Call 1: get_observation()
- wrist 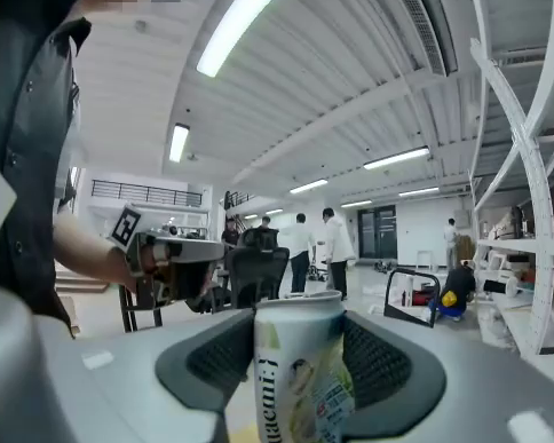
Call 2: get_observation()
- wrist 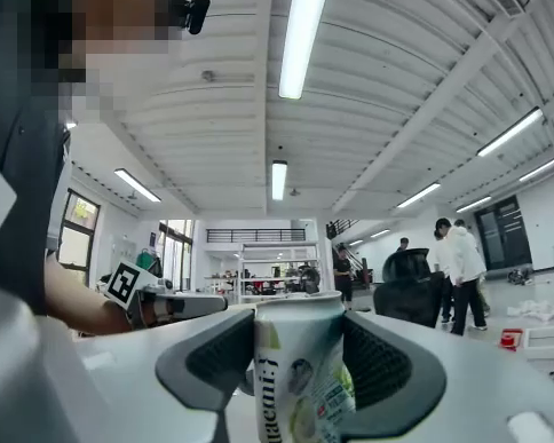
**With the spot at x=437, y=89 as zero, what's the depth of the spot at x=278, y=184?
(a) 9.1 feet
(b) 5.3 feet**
b

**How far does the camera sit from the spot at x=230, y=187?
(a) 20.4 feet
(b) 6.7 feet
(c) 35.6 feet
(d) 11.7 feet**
d

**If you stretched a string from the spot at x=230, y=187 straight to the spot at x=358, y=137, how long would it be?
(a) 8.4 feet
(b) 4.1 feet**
a

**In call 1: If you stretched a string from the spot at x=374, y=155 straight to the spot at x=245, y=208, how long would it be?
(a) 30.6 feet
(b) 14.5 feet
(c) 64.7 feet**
b

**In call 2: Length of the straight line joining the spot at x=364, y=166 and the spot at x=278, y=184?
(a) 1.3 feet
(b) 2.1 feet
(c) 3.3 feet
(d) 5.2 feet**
d

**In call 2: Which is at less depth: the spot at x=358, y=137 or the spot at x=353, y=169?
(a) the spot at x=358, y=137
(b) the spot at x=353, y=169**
a

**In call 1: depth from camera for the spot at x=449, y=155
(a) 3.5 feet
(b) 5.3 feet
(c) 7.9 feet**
c

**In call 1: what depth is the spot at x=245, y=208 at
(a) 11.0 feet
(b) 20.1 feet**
b

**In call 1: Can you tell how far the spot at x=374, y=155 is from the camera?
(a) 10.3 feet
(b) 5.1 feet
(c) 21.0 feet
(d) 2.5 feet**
a

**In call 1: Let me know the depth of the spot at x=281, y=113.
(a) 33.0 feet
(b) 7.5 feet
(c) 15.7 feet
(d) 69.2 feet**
b

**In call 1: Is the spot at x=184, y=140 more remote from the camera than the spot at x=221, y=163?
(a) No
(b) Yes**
a

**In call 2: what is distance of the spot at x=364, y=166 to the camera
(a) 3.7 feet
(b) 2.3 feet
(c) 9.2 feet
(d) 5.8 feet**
c

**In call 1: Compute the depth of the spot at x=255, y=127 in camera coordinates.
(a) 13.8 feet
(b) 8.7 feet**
b

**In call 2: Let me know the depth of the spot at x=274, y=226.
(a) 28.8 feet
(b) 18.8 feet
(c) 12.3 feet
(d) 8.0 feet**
b

